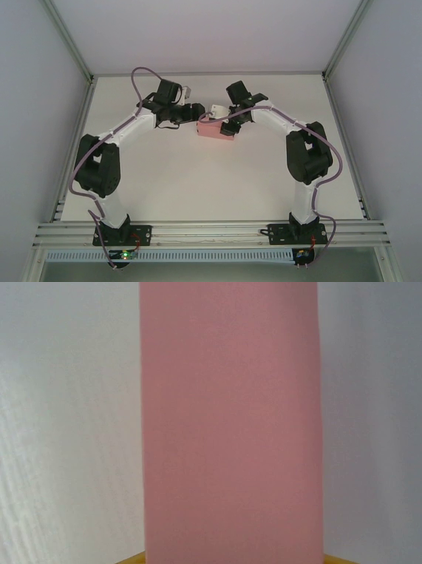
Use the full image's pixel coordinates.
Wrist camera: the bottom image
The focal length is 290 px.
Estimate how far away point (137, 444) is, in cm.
15.8
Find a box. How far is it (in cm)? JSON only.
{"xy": [233, 459], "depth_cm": 5.9}
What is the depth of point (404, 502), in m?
0.187
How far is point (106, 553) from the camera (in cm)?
15.6
